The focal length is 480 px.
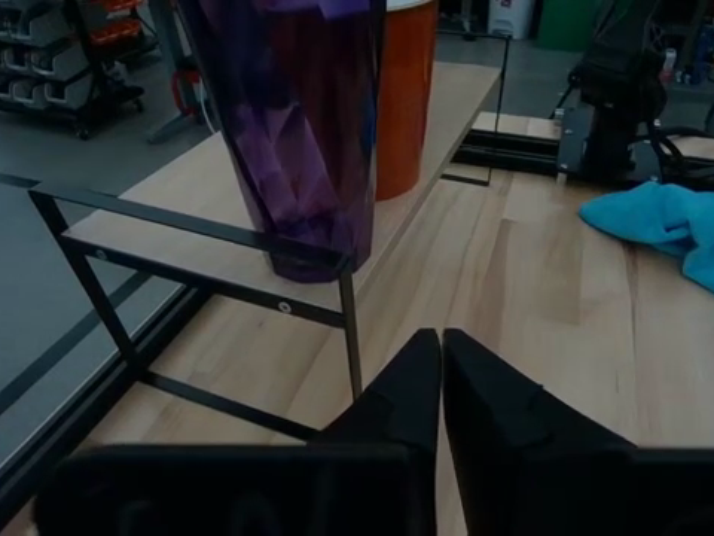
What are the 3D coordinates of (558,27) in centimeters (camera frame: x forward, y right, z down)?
(360.9, 156.9, -187.2)

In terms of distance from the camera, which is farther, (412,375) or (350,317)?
(350,317)

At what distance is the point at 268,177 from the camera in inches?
8.74

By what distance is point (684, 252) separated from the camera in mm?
455

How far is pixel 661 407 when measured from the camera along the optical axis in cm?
34.4

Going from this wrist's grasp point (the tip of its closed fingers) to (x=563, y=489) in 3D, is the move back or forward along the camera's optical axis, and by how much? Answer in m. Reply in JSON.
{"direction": "back", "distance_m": 0.061}

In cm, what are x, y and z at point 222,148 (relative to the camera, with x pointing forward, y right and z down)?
(39.6, -10.6, -9.5)

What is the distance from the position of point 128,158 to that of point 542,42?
3175 millimetres

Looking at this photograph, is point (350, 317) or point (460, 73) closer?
point (350, 317)

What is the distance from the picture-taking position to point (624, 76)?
49.9 centimetres

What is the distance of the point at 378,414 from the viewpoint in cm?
6.6

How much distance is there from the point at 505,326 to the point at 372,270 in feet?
0.657

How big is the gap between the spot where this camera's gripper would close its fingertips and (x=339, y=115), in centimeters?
13.1

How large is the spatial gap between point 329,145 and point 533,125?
588 millimetres

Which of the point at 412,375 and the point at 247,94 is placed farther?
the point at 247,94

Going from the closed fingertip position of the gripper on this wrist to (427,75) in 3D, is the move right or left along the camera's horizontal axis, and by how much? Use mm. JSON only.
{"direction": "right", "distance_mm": 22}

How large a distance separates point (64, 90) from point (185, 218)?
3122mm

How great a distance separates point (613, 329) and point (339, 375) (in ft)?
0.799

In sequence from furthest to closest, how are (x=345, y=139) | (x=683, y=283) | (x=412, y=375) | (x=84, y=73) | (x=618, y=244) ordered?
(x=84, y=73)
(x=618, y=244)
(x=683, y=283)
(x=345, y=139)
(x=412, y=375)

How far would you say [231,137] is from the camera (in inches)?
8.46

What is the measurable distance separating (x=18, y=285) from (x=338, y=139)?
206.4 centimetres

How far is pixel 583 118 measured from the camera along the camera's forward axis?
665mm

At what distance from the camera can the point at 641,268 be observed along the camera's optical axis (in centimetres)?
46.5

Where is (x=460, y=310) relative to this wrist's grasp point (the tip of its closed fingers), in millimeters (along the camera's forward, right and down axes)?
(333, 76, 19)

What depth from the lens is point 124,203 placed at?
277mm

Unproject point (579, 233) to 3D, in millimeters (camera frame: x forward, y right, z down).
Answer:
(518, 249, -39)

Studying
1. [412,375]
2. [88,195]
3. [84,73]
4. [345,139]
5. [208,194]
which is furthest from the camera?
[84,73]
